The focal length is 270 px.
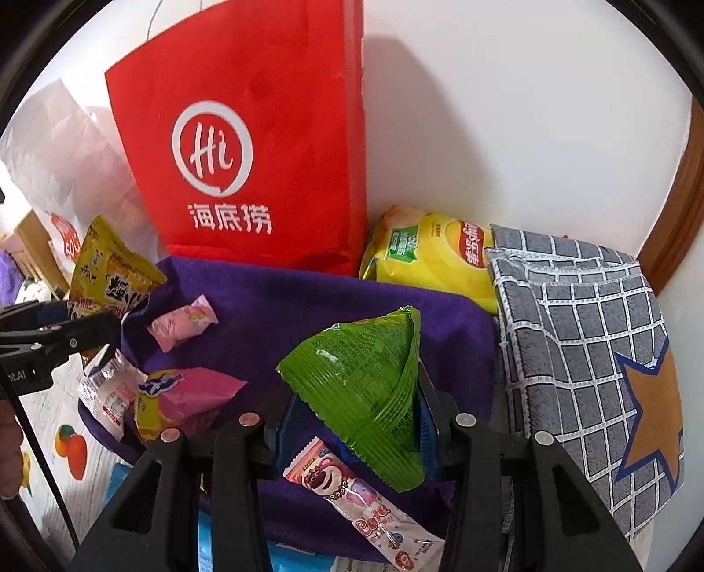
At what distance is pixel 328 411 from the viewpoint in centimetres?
8.0

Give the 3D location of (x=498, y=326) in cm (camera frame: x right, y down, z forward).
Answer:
(13.1, 2.5, 22.6)

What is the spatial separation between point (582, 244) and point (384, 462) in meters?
0.314

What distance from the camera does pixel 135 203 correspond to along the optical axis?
0.753ft

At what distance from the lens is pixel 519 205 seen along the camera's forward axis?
267 mm

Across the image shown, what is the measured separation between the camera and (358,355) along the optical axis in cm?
9.4

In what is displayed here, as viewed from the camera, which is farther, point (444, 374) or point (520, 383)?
point (444, 374)

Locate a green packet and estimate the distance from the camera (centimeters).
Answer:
[365,392], 8.5 centimeters

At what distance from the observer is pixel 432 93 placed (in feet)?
0.648

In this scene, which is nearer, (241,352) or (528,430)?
(528,430)

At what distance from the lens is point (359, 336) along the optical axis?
10.0 centimetres

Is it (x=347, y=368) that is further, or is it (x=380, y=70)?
(x=380, y=70)

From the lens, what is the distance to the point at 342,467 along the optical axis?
14.4cm

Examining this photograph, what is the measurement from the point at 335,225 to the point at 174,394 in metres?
0.162

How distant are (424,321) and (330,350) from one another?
14.9 cm

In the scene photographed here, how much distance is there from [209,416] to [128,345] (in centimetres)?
14.6

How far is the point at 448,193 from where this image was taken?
0.913ft

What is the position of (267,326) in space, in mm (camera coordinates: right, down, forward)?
(-82, 25, 237)
